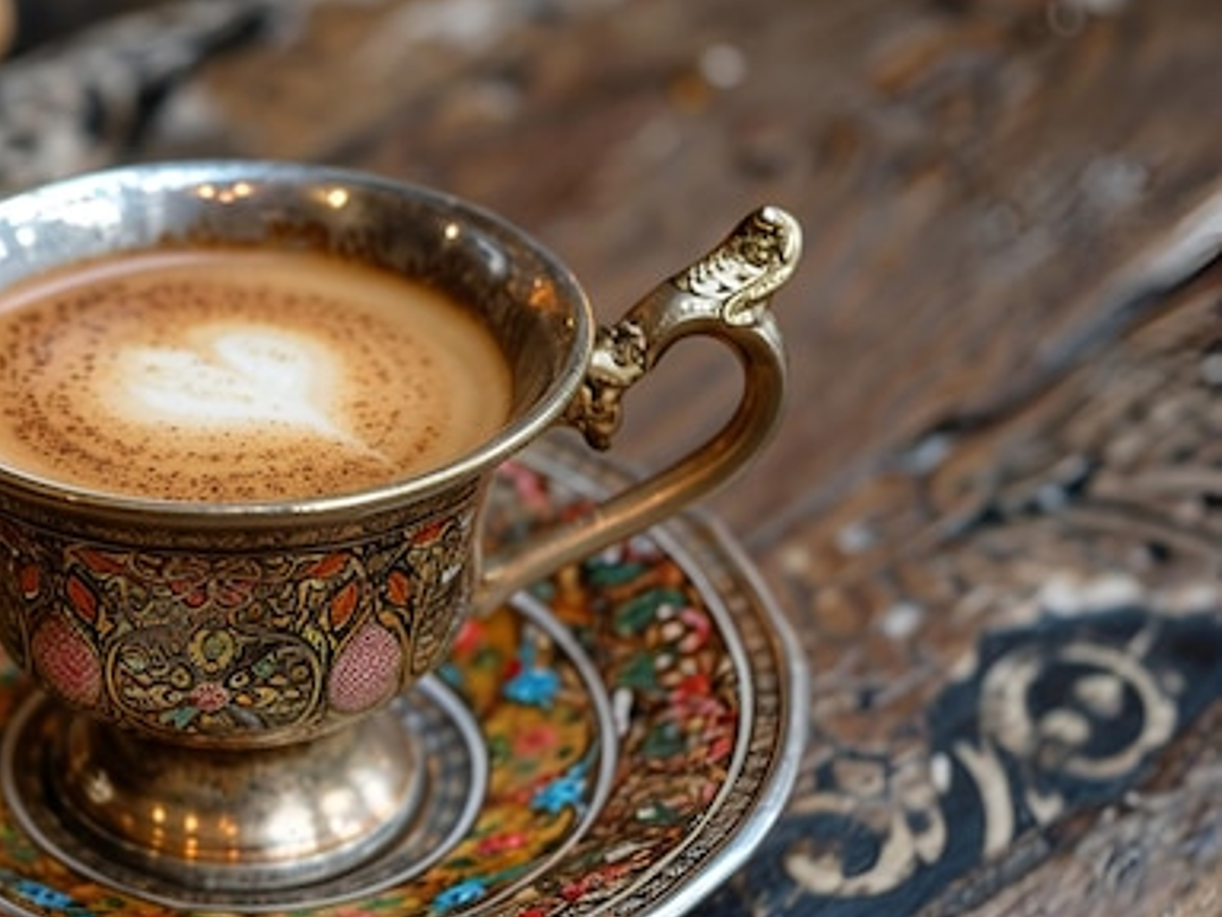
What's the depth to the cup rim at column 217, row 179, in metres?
0.466 metres
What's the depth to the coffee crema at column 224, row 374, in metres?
0.444 metres
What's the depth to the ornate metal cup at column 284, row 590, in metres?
0.411 metres
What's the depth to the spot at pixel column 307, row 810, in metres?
0.443 metres
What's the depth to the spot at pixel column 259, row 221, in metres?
0.467 metres
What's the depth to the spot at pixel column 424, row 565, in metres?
0.422 metres
